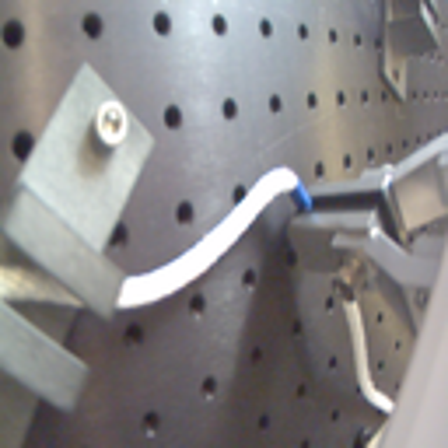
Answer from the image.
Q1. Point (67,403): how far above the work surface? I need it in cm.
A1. 2.8

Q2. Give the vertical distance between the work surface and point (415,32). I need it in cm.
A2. 2.0

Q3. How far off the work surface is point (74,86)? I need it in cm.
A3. 0.0

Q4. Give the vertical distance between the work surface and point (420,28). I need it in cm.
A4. 2.4

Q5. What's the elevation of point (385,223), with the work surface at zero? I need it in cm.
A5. 4.8

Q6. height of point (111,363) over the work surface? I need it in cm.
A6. 0.0

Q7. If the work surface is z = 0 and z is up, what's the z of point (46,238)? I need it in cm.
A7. 2.8

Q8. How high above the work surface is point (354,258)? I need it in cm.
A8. 4.6

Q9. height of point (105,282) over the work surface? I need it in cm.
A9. 2.8

